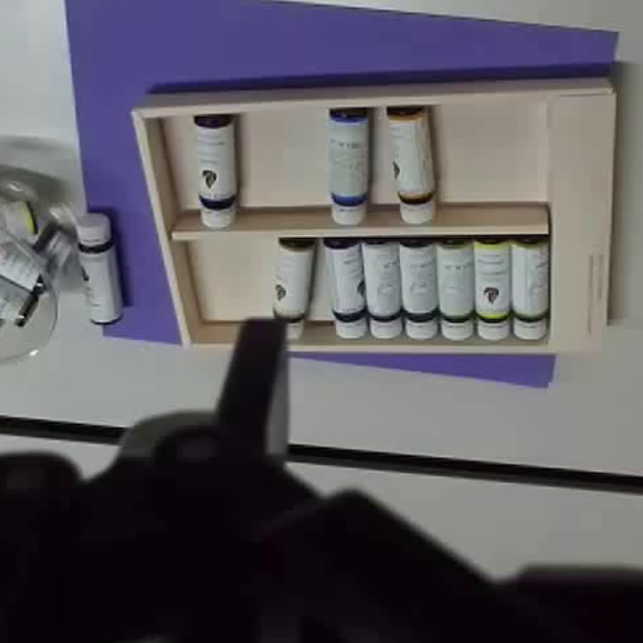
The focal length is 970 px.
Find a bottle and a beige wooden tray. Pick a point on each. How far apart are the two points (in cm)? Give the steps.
Bottle: at (217, 126), depth: about 59.1 cm
Beige wooden tray: at (524, 133), depth: about 59.6 cm
Difference in the image plane: about 18.7 cm
Depth difference = 59.6 - 59.1 = 0.5 cm
Straight-line distance = sqrt(difference in the image plane^2 + depth difference^2) = sqrt(18.7^2 + 0.5^2) = 18.7 cm
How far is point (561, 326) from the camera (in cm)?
63.8
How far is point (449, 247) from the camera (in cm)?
62.3
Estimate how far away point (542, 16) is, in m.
0.56
